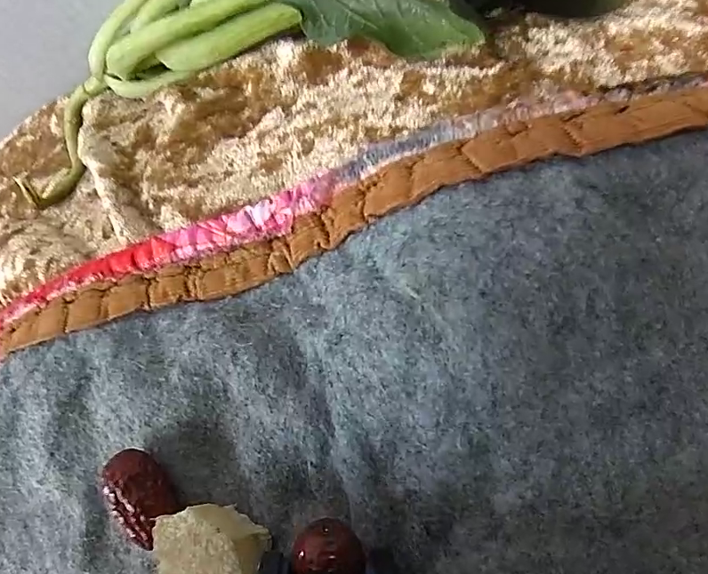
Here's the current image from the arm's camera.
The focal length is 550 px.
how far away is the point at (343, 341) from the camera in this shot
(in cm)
12.5
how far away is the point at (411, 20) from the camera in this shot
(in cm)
14.8
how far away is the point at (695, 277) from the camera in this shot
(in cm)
10.1
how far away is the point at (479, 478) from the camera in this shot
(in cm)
10.5
